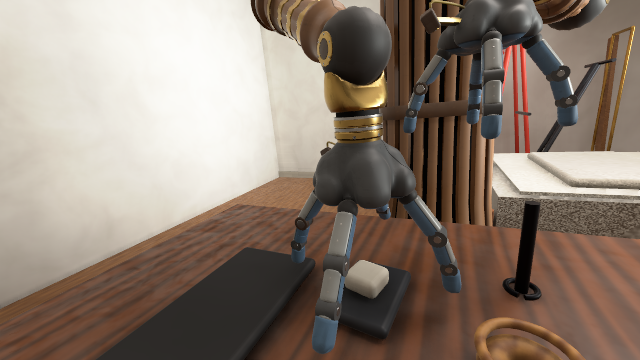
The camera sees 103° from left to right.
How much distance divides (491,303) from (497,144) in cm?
327.7

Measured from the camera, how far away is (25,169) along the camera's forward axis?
169.4cm

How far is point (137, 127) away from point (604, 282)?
2889 millimetres

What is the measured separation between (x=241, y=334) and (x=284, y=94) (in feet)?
13.00

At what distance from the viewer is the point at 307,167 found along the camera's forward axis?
412.8 centimetres

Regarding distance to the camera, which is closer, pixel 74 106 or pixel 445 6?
pixel 445 6

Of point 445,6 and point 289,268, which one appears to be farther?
point 445,6

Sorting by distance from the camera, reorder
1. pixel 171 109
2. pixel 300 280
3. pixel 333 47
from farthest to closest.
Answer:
pixel 171 109 > pixel 300 280 > pixel 333 47

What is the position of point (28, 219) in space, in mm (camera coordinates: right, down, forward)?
(-1940, 263, 1713)

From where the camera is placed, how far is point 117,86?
7.089 ft

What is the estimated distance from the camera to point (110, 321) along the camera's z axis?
0.37 meters

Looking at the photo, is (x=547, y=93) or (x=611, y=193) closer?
(x=611, y=193)

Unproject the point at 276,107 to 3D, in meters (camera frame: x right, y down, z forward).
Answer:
(-0.687, -1.145, 4.066)

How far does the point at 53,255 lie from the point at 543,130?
4.55 meters

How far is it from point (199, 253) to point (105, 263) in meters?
2.15

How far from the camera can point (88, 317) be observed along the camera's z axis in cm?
38.3

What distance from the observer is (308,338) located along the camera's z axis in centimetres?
31.4

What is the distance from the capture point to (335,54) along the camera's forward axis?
265 mm

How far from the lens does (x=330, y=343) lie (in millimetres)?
229

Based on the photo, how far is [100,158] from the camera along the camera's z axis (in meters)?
2.07

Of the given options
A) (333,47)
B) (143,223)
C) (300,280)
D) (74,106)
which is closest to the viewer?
(333,47)

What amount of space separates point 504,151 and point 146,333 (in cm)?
359.3

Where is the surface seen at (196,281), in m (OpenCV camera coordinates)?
(-0.214, 0.176, 0.446)
